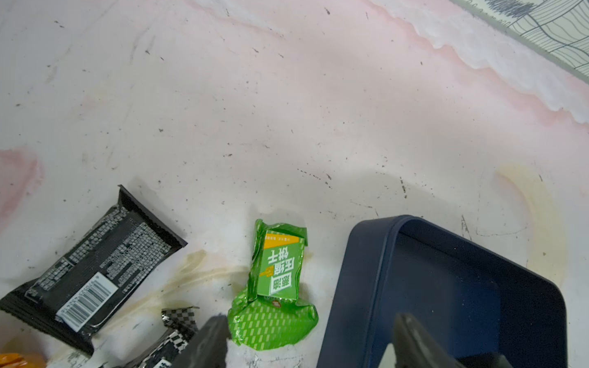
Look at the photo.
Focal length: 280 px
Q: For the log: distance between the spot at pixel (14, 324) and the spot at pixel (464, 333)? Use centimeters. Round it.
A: 33
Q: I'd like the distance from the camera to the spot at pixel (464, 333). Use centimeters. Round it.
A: 26
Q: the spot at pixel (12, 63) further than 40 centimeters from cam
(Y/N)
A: N.
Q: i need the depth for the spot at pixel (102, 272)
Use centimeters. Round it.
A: 17
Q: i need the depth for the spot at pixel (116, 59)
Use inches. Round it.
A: 8
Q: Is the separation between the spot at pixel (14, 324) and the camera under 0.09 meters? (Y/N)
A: N.
